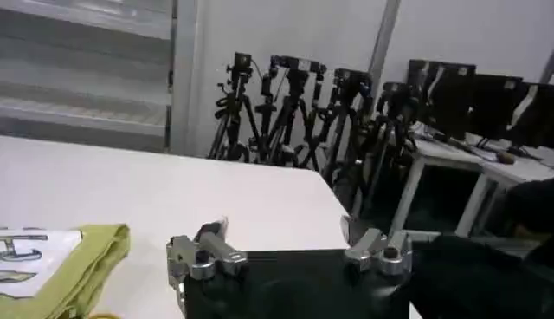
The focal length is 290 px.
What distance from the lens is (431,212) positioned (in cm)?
174.4

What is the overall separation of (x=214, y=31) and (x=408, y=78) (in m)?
1.242

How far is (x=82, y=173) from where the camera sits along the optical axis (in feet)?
1.830

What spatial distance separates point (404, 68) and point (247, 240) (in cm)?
179.9

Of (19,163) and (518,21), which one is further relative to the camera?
(518,21)

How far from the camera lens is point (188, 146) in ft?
5.704

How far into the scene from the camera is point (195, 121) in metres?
1.709

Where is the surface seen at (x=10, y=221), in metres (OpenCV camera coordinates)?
(-0.376, 0.078, 0.396)

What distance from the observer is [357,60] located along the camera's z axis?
179.5cm

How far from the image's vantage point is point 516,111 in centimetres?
152.2

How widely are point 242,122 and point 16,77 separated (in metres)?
1.082

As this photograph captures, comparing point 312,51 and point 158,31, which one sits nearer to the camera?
point 158,31

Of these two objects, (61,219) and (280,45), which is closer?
(61,219)

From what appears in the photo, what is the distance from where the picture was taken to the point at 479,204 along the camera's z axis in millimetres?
1403

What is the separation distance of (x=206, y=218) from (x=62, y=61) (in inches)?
53.63

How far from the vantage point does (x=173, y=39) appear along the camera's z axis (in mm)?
951

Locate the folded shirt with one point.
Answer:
(82, 260)

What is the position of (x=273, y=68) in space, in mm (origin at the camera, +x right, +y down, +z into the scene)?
(-29, -427, 1265)
